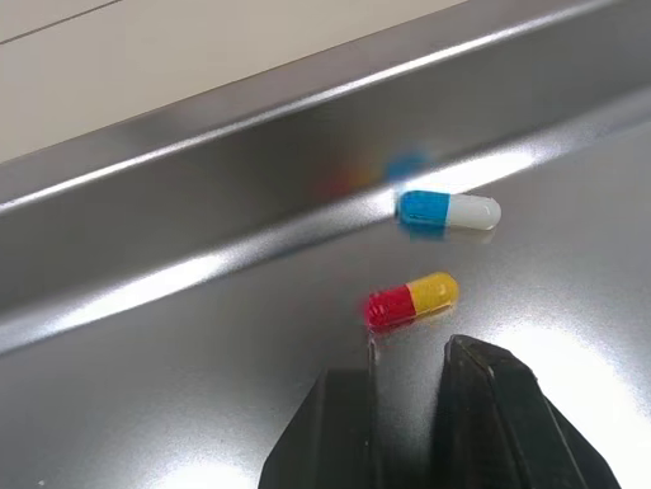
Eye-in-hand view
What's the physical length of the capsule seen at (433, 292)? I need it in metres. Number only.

0.021

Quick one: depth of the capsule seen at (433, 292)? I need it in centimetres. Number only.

10.6

